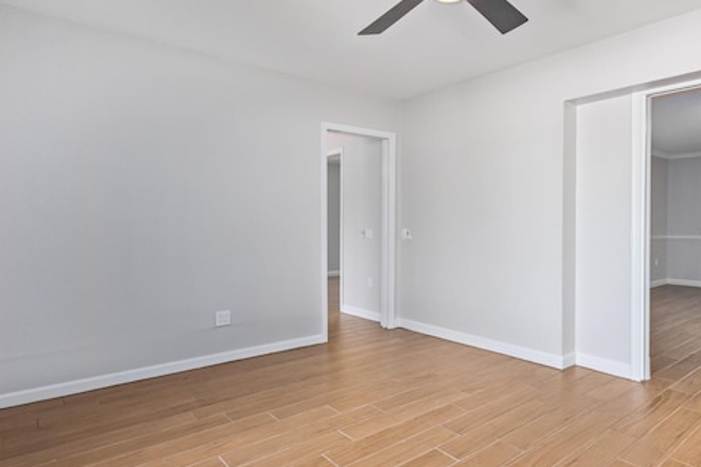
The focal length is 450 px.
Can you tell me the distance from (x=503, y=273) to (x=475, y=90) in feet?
5.72

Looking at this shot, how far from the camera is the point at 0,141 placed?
9.99ft

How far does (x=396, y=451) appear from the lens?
7.69 ft

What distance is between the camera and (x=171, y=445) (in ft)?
8.23

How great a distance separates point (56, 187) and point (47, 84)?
684mm

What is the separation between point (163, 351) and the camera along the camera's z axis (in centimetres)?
366

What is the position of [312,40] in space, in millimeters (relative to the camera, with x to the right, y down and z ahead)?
(-276, -1444, 3391)

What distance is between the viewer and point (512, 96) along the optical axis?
3.86m

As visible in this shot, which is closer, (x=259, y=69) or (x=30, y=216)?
(x=30, y=216)

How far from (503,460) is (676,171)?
8.32 metres

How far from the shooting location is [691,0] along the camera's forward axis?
2.58 m

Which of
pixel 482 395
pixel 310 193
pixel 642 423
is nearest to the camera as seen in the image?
pixel 642 423

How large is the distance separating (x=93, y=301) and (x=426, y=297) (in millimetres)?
2990

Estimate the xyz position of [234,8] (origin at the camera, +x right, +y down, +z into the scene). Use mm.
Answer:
(-731, -1440, 2931)

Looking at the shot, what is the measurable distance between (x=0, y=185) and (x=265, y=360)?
2226mm

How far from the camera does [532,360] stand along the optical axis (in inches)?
146

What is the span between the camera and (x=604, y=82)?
3.19m

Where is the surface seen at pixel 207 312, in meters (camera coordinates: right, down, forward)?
(-1.15, 0.64, 3.84)

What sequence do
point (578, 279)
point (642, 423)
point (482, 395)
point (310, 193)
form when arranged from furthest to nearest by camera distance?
point (310, 193), point (578, 279), point (482, 395), point (642, 423)

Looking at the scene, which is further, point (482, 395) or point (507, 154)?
point (507, 154)

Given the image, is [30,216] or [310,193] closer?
[30,216]

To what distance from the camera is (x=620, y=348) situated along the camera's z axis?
3343 mm

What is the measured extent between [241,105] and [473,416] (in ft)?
10.00
